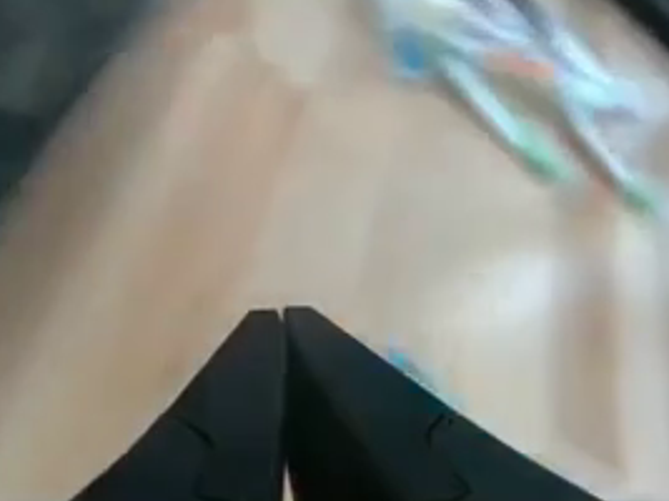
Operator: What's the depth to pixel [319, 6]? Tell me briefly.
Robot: Close to 350mm.
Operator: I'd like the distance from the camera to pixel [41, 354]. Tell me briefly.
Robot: That's 200mm.
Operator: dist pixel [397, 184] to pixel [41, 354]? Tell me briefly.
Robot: 170mm or so.
